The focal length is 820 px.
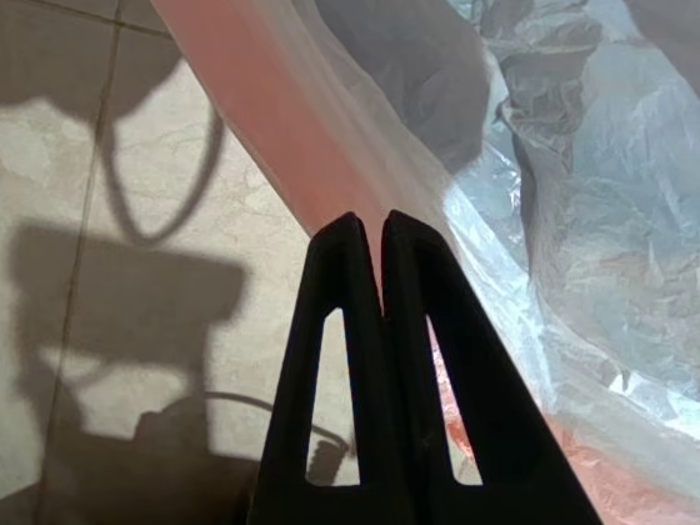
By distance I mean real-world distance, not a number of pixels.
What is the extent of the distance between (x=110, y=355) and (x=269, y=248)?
13.6 centimetres

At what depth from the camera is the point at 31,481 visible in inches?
23.18

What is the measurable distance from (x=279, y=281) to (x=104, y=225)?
0.391ft

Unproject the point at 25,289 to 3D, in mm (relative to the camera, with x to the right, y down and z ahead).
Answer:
(-215, 18, 522)

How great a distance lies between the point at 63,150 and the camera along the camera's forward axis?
48.5 cm

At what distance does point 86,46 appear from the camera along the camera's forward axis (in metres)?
0.46

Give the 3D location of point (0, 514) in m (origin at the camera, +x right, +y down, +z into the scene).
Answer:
(-0.267, 0.192, 0.598)

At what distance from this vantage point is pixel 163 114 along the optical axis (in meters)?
0.48

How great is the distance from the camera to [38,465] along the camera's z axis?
1.913ft

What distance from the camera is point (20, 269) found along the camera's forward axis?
51.6cm

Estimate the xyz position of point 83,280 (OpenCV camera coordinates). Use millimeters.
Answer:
(-176, 12, 524)

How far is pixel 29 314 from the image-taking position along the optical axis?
0.53 metres

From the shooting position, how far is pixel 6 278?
1.697ft

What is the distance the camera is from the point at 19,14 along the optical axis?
0.45 metres
